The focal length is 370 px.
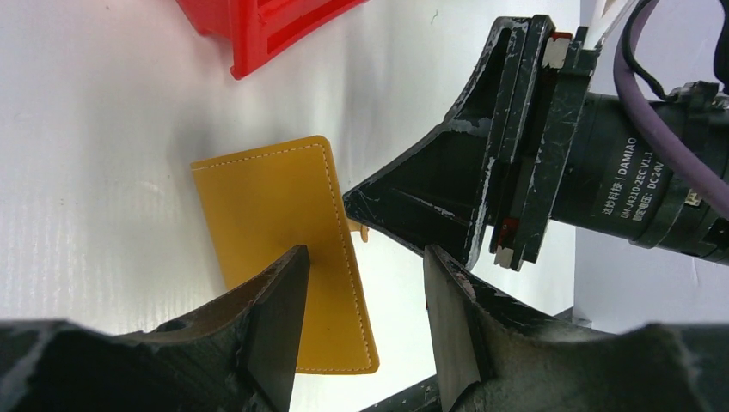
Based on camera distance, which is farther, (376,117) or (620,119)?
(376,117)

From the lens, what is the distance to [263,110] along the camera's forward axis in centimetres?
20.7

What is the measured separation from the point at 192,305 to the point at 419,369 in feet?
0.649

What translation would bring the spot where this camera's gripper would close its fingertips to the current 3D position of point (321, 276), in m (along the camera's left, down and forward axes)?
(0.019, 0.012, 0.012)

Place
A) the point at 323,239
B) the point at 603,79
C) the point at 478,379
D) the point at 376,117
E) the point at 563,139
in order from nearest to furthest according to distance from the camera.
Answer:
the point at 478,379 < the point at 563,139 < the point at 323,239 < the point at 376,117 < the point at 603,79

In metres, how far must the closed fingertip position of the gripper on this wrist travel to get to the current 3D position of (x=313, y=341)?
0.051

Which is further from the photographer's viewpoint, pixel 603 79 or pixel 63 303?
pixel 603 79

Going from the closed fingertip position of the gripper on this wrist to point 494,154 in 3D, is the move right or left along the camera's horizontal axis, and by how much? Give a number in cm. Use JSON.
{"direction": "right", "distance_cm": 4.9}

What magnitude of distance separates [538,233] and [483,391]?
9.0cm

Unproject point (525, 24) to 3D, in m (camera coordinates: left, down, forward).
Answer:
(-0.052, -0.062, 0.124)

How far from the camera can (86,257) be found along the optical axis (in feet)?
0.502

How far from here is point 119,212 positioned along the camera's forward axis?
161mm

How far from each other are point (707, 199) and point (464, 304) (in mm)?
95

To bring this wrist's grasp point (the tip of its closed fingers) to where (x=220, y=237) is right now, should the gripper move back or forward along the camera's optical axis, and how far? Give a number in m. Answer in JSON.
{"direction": "forward", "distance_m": 0.028}

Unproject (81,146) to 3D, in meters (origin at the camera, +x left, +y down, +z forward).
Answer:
(0.119, -0.025, 0.151)

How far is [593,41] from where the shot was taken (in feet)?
0.450

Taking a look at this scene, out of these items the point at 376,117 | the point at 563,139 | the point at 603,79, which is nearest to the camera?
the point at 563,139

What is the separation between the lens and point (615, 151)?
136 millimetres

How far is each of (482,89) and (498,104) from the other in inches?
0.46

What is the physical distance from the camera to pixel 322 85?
0.771 feet

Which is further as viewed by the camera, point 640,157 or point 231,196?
point 231,196

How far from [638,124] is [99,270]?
8.67 inches

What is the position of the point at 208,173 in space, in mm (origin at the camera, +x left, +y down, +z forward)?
(73, -15, 167)

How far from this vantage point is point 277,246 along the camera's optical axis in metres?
0.163

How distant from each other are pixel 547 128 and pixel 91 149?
0.181 meters

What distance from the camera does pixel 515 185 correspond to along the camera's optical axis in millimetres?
152

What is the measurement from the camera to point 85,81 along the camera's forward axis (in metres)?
0.152
